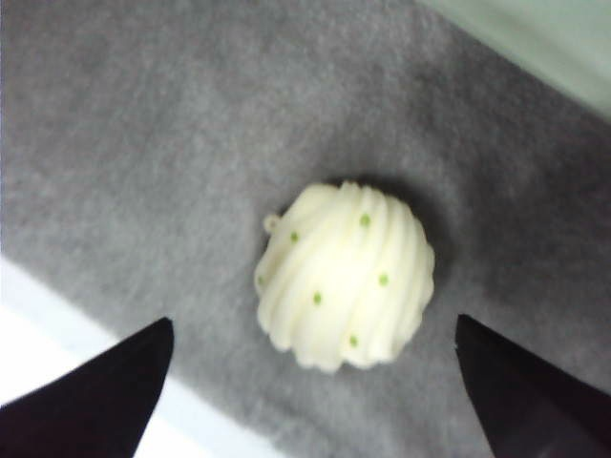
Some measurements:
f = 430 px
Along the viewing axis, the desk at 144,144 lies beyond the ridged bun at 346,277 by 3.0cm.
In the comparison between pixel 139,171 and pixel 404,294, the closer to the camera is pixel 404,294.
In this image, the depth of pixel 125,97 is roughly 15.0cm.
Measured point to point, pixel 404,294 and the desk at 144,144 are 10.2cm apart.
In this image, the depth of pixel 554,269 is roughly 13.6cm.
Judging by eye, pixel 264,157 is 14.6cm from the camera.
From the viewpoint of this photo, pixel 284,295 is 12.7cm away.
